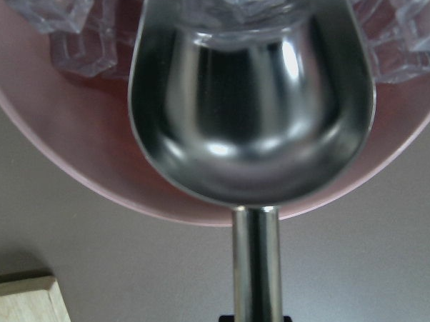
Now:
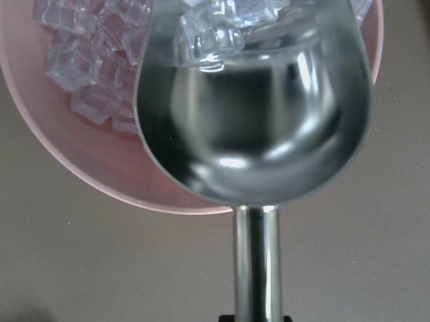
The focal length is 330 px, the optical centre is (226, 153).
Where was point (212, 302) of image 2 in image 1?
[206, 258]
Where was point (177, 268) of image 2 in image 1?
[175, 225]
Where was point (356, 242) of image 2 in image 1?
[355, 218]
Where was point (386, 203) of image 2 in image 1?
[393, 185]
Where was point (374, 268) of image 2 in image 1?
[365, 242]
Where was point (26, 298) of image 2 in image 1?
[13, 239]
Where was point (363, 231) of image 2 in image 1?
[364, 209]
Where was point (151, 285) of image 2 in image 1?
[147, 239]
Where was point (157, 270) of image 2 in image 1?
[154, 226]
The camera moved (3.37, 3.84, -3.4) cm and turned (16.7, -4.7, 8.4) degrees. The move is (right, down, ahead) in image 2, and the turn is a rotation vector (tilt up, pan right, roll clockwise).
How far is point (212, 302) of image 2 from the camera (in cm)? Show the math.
Same point in image 1: (206, 258)
Lens distortion: small
Without the rotation = (206, 258) rotated by (-16.7, 4.7, -8.4) degrees = (258, 378)
Shift in y = 378 − 302 = 76 px
Pixels from centre = 378 − 153 = 225 px
Depth = (focal length × move down − pixels from centre × move ahead) / shift = (330 × 3.84 − 225 × (-3.4)) / 76 = (1267.2 − (-765)) / 76 = 2032.2 / 76 = 26.7 cm
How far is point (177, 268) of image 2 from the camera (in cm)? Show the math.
Same point in image 1: (175, 225)
Lens distortion: small
Without the rotation = (175, 225) rotated by (-16.7, 4.7, -8.4) degrees = (218, 340)
Shift in y = 340 − 268 = 72 px
Pixels from centre = 340 − 153 = 187 px
Depth = (focal length × move down − pixels from centre × move ahead) / shift = (330 × 3.84 − 187 × (-3.4)) / 72 = (1267.2 − (-635.8)) / 72 = 1903 / 72 = 26.4 cm
